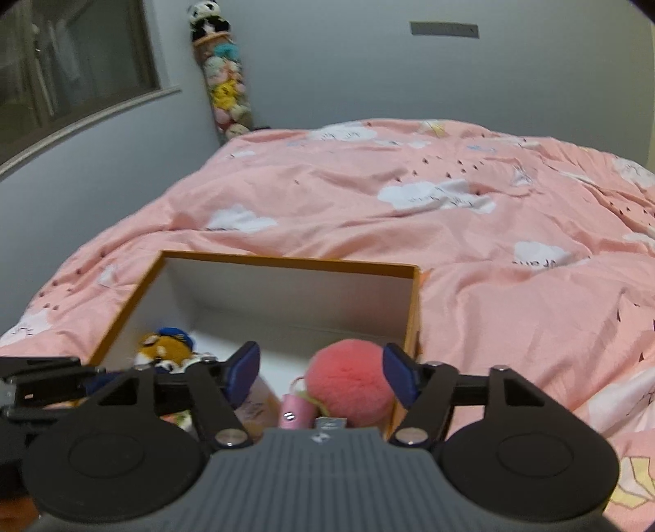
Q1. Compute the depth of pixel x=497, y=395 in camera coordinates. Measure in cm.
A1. roughly 7 centimeters

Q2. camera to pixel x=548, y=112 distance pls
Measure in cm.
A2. roughly 133 centimeters

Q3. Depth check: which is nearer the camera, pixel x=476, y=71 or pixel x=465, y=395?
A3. pixel x=465, y=395

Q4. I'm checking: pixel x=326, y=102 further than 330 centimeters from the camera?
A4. no

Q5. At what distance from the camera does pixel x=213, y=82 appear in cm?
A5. roughly 164 centimeters

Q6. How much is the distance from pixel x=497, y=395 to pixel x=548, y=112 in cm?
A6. roughly 216 centimeters

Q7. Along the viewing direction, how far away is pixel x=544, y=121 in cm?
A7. roughly 137 centimeters

